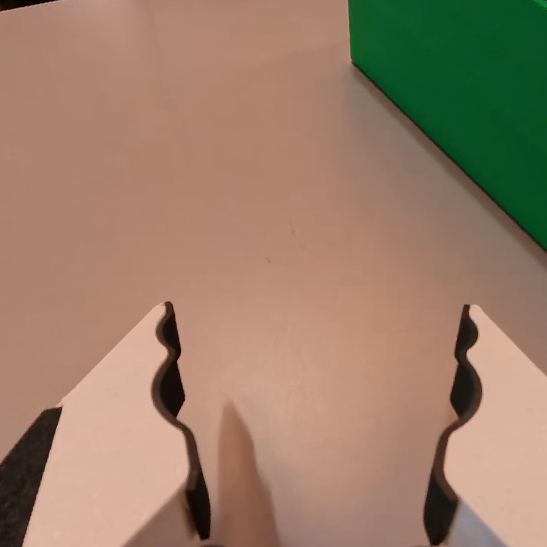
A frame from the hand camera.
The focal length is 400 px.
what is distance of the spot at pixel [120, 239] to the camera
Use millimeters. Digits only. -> 262
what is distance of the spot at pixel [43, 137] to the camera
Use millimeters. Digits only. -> 319
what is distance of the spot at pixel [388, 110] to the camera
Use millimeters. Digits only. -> 298
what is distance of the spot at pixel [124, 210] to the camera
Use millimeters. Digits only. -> 274
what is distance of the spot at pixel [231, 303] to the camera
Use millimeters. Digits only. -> 228
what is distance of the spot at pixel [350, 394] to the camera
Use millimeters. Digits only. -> 191
